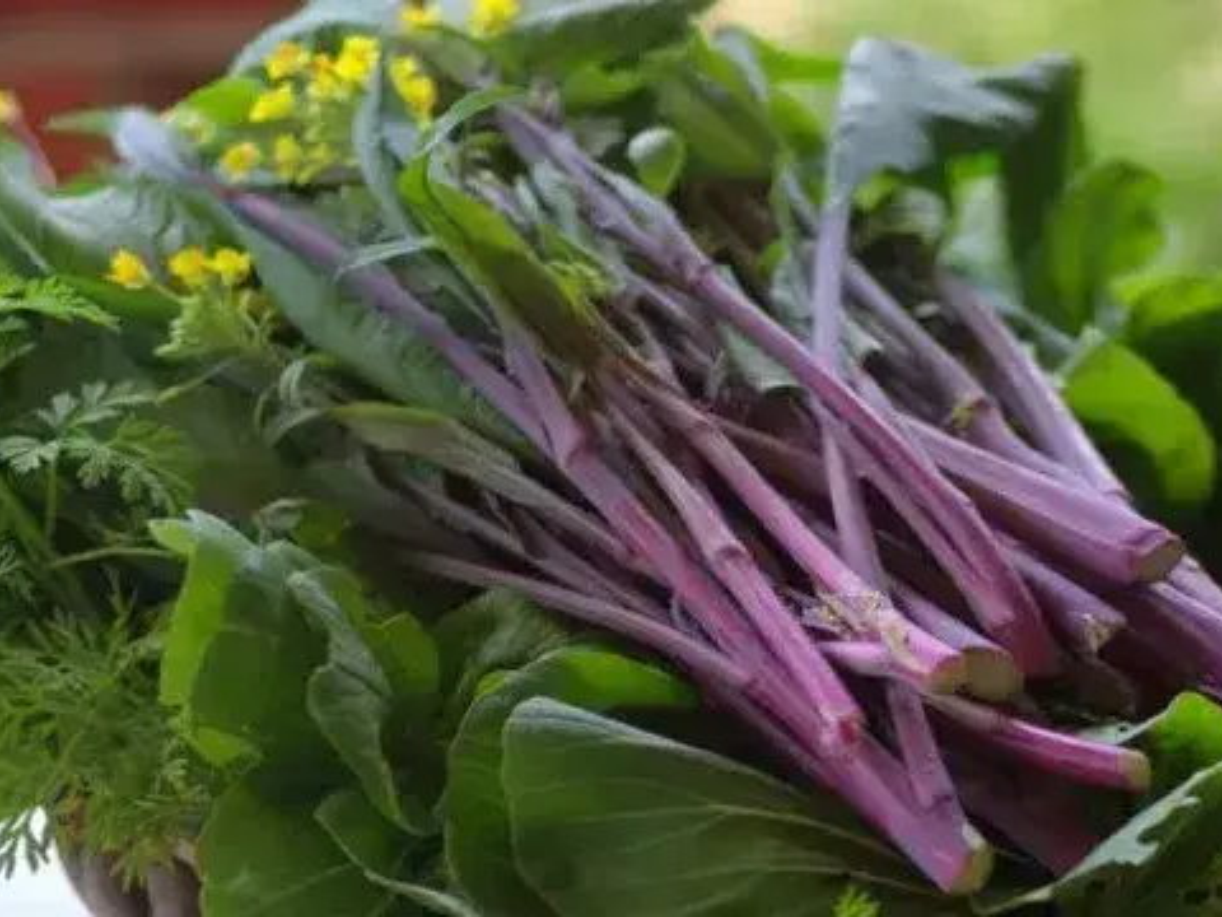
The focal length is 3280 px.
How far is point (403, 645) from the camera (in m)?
0.784
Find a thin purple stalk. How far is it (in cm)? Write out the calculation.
Pixel: (752, 589)
Edges: (619, 411), (856, 734)
Span in pixels = sqrt((856 - 619)^2 + (734 - 411)^2) = 401 px
Physical span ≈ 9.5 cm
Depth = focal length * physical span / span in pixels = 3280 * 9.5 / 401 = 77.7 cm
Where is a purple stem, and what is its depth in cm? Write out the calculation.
Pixel: (805, 370)
Edges: (500, 110), (1050, 640)
Span in pixels = sqrt((1050 - 500)^2 + (640 - 110)^2) = 764 px
Physical span ≈ 19.2 cm
Depth = focal length * physical span / span in pixels = 3280 * 19.2 / 764 = 82.4 cm
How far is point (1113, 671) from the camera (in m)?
0.795
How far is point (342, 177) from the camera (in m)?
0.891
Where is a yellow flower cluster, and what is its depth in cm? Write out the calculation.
Pixel: (184, 268)
Edges: (108, 271), (250, 266)
Span in pixels = sqrt((250 - 108)^2 + (271 - 266)^2) = 142 px
Physical span ≈ 3.7 cm
Depth = focal length * physical span / span in pixels = 3280 * 3.7 / 142 = 85.5 cm
